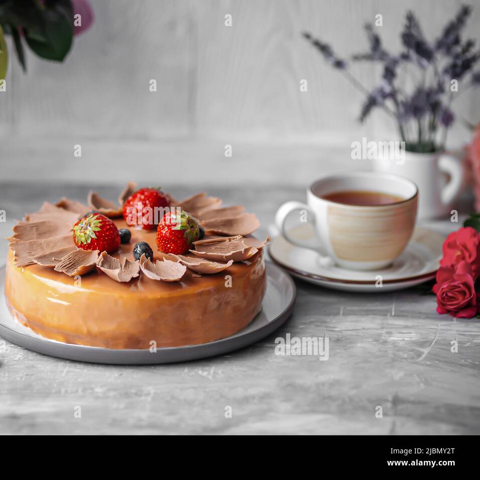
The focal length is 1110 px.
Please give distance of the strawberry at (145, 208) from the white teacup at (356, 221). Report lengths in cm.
About 17.1 cm apart.
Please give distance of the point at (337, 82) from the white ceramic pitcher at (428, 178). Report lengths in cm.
About 15.2 cm apart.
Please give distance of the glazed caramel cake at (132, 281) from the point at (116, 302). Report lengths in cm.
About 2.1 cm apart.
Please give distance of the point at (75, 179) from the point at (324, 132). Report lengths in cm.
About 26.6 cm apart.
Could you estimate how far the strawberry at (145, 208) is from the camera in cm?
84.5 cm from the camera.
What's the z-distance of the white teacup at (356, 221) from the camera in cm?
It's about 87.9 cm away.
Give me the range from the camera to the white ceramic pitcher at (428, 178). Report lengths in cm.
Around 105.5 cm.
